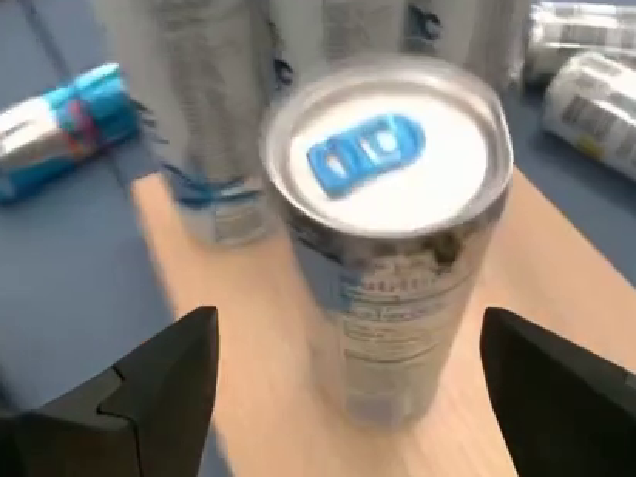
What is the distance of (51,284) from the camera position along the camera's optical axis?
296 millimetres

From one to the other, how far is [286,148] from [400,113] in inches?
1.01

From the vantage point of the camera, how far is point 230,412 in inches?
7.95

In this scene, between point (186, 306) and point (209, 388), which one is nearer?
point (209, 388)

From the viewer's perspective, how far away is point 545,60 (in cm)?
34.2

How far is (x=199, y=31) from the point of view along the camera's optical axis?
0.502 ft

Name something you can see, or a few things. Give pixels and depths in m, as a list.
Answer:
- shelf [550, 281]: 0.226 m
- blue-tabbed can [388, 235]: 0.089 m

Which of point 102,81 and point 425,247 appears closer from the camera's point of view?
point 425,247

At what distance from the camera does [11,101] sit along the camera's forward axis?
39.4 cm

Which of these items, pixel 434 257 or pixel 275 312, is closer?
pixel 434 257

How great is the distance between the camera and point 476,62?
8.23 inches

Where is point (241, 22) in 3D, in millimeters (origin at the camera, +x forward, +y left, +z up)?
(161, 25, 70)

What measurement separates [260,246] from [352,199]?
0.516 ft

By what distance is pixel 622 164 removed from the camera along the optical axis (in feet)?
0.981

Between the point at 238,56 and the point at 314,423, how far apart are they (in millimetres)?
140

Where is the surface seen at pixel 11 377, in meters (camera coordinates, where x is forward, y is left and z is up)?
(0.263, 0.165, -0.075)

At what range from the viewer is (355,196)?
0.308ft

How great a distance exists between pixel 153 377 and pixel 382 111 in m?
0.070
